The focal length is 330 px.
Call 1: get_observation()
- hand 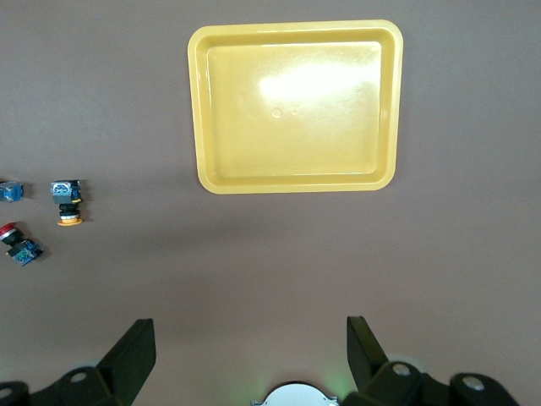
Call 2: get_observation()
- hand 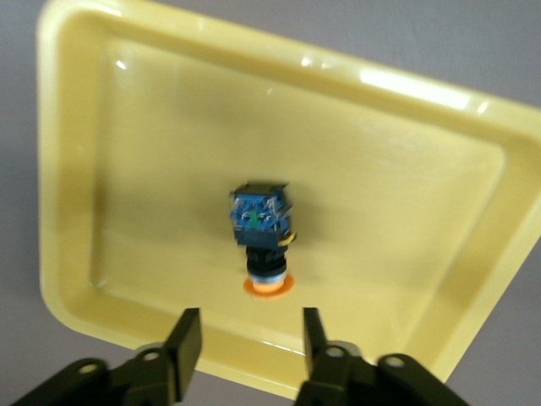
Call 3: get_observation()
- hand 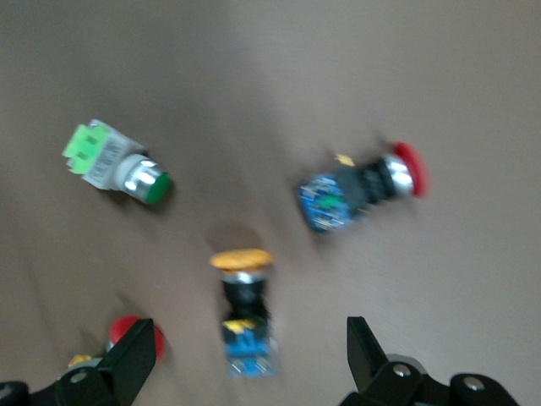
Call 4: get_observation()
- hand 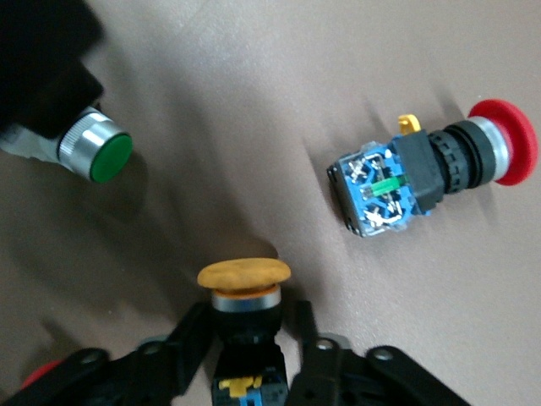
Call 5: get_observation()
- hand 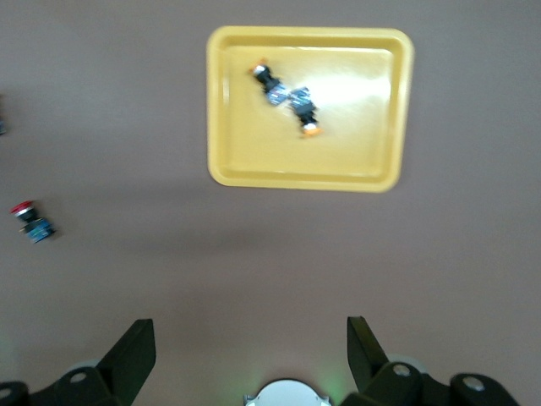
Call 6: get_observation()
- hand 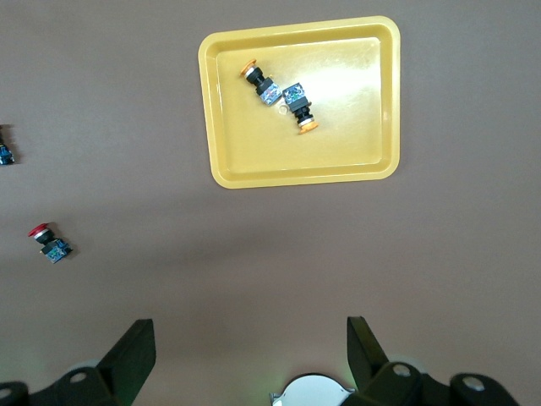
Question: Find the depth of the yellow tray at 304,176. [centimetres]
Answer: About 58.6 centimetres

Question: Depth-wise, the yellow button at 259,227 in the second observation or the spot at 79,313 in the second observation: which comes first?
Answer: The yellow button at 259,227 in the second observation

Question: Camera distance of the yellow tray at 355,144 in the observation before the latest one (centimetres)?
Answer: About 58.3 centimetres

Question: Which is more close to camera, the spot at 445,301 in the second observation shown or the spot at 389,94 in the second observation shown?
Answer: The spot at 389,94 in the second observation shown

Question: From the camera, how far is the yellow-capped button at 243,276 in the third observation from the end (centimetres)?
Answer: About 12.3 centimetres

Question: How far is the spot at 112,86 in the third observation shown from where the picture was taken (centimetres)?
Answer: About 23.8 centimetres

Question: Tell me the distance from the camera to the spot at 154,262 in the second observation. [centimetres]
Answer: About 27.9 centimetres

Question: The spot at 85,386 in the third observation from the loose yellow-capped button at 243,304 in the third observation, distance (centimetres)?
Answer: About 11.0 centimetres

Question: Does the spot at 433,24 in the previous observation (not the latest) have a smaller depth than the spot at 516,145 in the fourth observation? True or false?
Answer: False

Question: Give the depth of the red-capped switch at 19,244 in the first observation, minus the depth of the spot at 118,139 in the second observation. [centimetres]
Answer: 35.9 centimetres

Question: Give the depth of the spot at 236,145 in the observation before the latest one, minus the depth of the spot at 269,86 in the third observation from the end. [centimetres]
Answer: 43.7 centimetres

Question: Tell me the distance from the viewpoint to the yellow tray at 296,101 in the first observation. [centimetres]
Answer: About 54.4 centimetres

